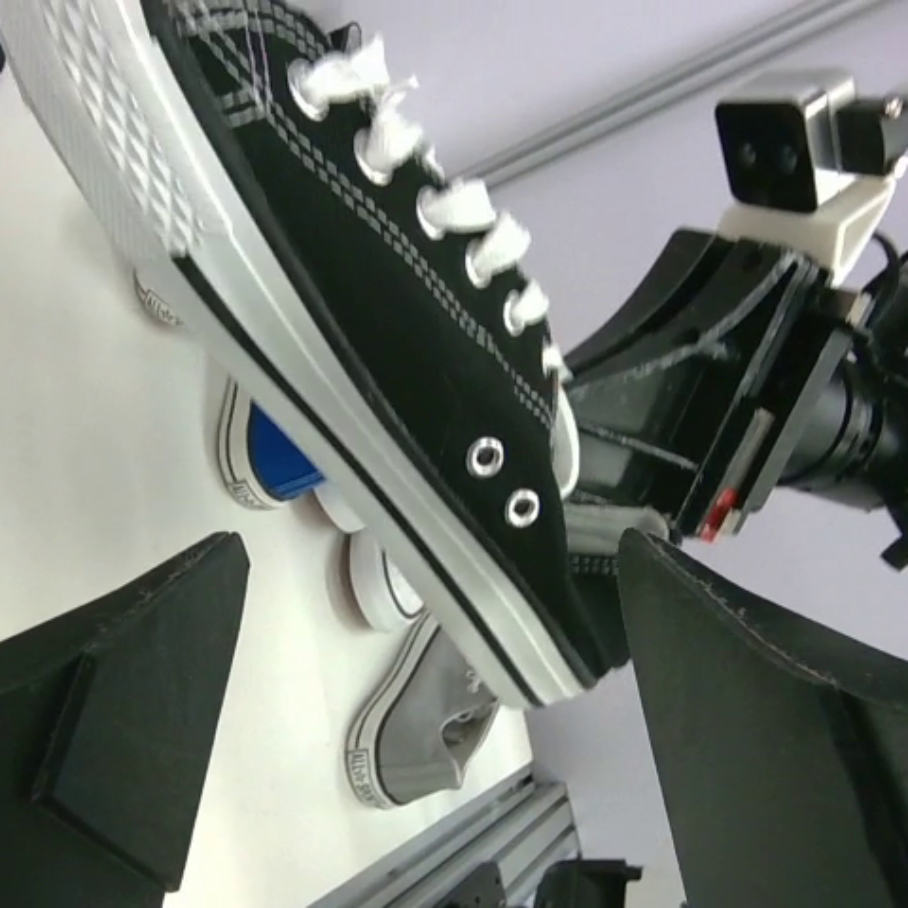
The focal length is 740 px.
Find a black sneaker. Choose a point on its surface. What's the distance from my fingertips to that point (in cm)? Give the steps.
Where the fingertips would meet: at (428, 550), depth: about 14.9 cm
Black sneaker: at (244, 156), depth: about 13.3 cm
Ahead = object depth - fingertip depth = 13.3 - 14.9 = -1.6 cm
Right of the fingertips: about -3.3 cm
Down from the fingertips: about -7.3 cm
Total distance = sqrt(ahead^2 + right^2 + down^2) = sqrt((-1.6)^2 + (-3.3)^2 + (-7.3)^2) = 8.2 cm
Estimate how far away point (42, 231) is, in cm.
40.2
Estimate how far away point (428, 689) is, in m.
0.55
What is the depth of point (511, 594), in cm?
18.4
